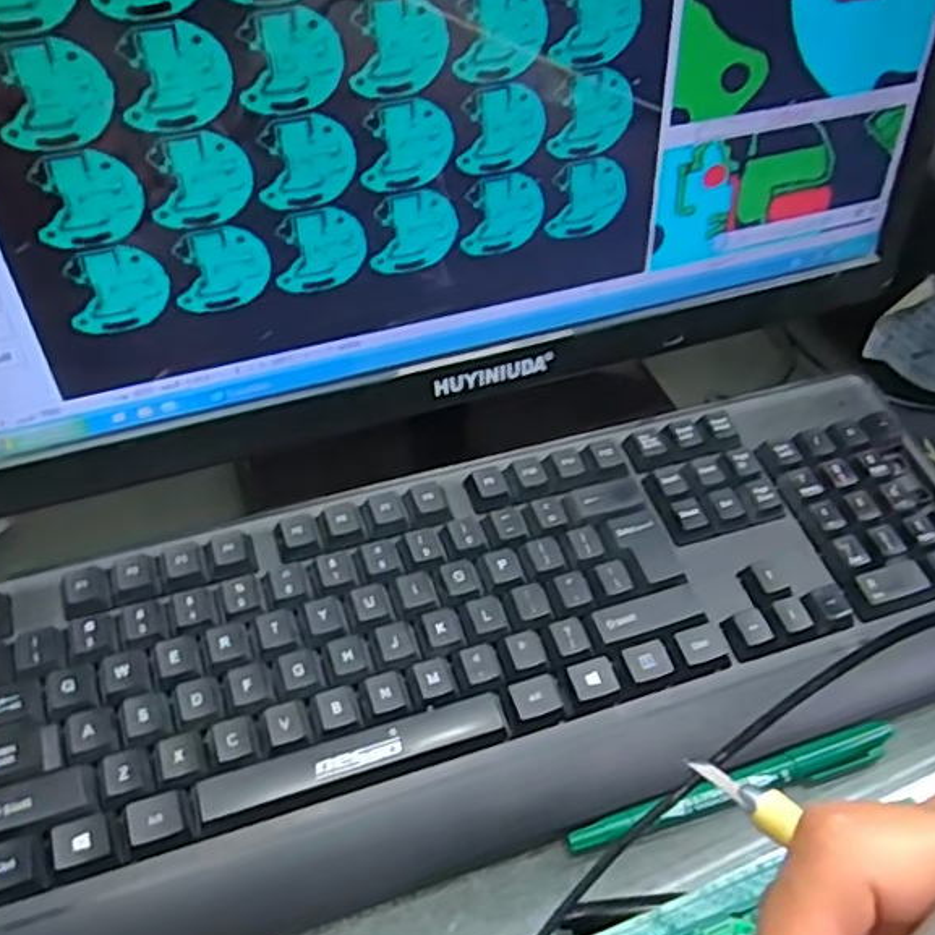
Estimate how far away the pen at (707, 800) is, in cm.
34.9
